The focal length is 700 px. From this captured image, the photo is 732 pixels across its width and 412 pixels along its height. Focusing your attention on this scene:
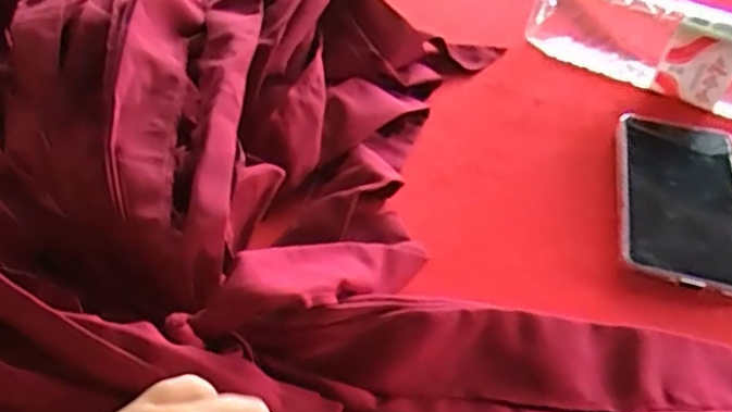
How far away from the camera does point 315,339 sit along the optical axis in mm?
306

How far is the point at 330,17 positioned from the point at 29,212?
0.245m

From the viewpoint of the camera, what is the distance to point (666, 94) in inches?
24.01

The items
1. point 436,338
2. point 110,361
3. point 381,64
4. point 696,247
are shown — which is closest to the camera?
point 110,361

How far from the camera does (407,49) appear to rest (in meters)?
0.538

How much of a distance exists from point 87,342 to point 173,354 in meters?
0.036

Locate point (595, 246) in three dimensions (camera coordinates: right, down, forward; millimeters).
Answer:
(138, 26, 469)

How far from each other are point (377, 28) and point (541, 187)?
0.156m

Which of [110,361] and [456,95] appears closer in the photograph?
[110,361]

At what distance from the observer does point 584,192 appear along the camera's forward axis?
0.507 m

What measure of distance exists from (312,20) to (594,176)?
0.219 meters

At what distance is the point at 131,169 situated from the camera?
34.8cm

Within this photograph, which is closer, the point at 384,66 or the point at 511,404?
the point at 511,404

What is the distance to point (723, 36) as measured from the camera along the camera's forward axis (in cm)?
57.6

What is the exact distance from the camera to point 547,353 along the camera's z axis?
1.110 feet

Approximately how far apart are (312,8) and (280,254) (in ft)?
0.748

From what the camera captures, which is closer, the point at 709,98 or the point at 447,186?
the point at 447,186

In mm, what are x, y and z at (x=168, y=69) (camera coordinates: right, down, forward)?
(-114, -79, 398)

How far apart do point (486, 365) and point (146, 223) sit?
170 mm

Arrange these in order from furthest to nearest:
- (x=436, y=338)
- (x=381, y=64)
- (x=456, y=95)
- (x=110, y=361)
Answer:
(x=456, y=95)
(x=381, y=64)
(x=436, y=338)
(x=110, y=361)

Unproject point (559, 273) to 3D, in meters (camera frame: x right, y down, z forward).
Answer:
(0.115, 0.042, 0.458)

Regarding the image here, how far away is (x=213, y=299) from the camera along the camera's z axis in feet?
0.965

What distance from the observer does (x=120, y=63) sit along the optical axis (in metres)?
0.380
